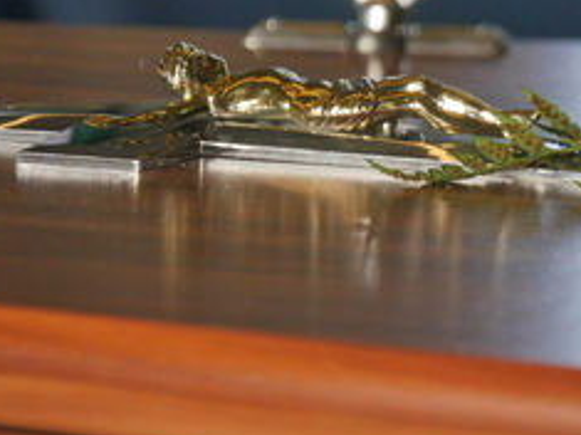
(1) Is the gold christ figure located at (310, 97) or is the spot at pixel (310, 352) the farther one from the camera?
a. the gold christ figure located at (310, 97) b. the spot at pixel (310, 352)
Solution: a. the gold christ figure located at (310, 97)
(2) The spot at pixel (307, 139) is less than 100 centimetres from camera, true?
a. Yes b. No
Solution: a. Yes
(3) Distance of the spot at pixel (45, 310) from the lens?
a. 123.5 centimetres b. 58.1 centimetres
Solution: b. 58.1 centimetres
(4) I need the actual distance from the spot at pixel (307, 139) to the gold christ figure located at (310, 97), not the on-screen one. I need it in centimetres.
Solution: 1.6 centimetres
